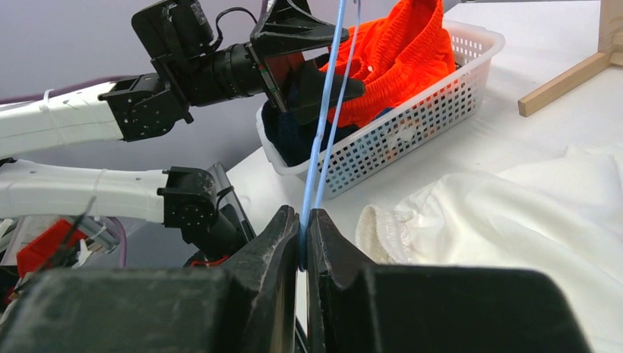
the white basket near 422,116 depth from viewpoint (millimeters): 444
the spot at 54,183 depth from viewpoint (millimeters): 400
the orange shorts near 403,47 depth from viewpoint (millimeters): 451
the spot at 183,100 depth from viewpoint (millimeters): 338
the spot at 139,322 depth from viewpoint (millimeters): 30
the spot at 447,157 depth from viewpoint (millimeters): 458
